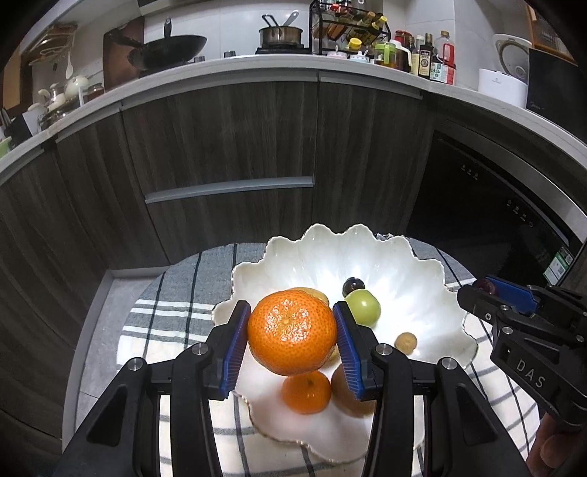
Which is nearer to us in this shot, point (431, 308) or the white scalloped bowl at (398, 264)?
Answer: point (431, 308)
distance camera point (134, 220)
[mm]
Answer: 699 mm
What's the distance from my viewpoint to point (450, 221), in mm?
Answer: 596 mm
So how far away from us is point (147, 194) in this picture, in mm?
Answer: 655 mm
